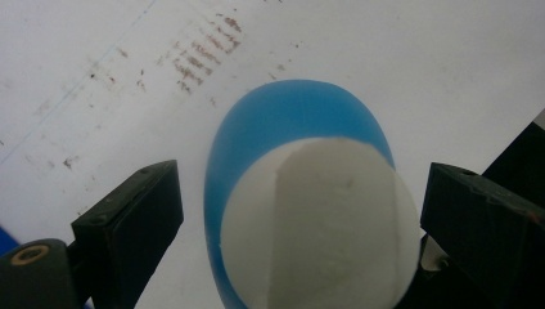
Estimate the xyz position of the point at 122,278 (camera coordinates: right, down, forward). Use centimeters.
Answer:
(-3.5, 2.9, 6.4)

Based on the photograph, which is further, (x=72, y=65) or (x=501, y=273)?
(x=72, y=65)

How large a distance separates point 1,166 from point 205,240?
181mm

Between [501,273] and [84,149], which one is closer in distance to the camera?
[501,273]

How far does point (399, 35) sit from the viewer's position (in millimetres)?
235

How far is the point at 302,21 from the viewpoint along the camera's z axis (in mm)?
235

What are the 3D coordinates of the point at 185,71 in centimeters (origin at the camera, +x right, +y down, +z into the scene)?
(-7.3, -7.0, 23.4)

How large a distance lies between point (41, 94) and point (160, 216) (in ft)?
0.75

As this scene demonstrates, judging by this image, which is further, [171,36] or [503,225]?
[171,36]

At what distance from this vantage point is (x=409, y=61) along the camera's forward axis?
23.5 centimetres

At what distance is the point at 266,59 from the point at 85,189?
0.615 ft

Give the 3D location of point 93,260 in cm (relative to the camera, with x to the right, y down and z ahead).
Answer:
(-4.0, 2.4, 6.2)

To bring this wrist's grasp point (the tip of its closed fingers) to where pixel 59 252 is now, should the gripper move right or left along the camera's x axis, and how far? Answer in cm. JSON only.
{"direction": "left", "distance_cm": 5.5}

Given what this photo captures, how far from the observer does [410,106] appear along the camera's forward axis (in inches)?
9.25

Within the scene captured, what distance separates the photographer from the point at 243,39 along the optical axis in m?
0.23

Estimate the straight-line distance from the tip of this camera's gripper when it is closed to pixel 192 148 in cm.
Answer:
14.3

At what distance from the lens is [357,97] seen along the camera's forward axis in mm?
235

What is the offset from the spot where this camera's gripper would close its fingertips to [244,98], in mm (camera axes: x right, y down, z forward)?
(-33, -54, 117)

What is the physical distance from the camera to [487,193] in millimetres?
70

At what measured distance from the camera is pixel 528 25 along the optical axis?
23.5cm

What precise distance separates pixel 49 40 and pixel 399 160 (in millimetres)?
312

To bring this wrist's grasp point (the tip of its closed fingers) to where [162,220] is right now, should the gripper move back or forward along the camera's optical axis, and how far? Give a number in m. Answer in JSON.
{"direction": "back", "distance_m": 0.027}

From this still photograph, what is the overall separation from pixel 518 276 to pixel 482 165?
8.44 inches

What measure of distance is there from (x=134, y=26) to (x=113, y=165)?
118 millimetres

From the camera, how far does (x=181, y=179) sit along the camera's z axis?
233mm
